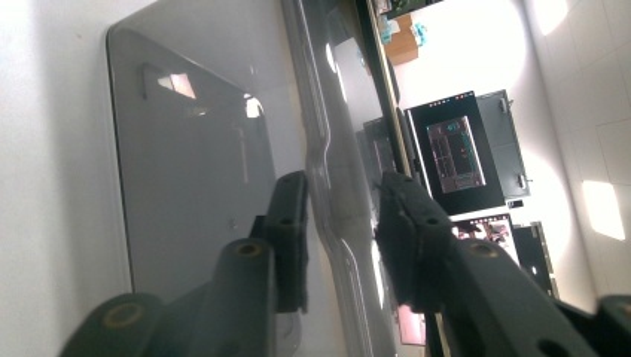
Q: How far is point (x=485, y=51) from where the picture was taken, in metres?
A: ~3.79 m
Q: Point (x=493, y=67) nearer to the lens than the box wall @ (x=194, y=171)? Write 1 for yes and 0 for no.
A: 0
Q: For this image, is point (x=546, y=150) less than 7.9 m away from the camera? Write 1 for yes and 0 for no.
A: 1
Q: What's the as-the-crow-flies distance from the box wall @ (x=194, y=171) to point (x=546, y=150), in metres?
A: ~4.44 m
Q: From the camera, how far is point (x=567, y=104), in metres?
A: ~3.41 m
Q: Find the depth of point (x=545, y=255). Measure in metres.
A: ~3.67 m
